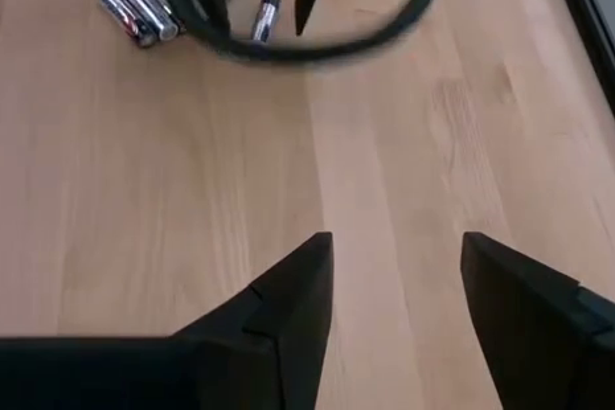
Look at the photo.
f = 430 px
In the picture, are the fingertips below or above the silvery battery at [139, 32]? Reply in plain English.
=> In the picture, the fingertips are below the silvery battery at [139, 32].
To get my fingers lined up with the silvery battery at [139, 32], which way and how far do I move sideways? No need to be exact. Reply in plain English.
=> Best guess: 15 cm to the left.
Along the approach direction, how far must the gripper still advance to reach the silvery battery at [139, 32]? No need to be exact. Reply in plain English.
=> The silvery battery at [139, 32] is 19 cm ahead.
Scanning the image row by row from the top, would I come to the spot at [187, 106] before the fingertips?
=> Yes.
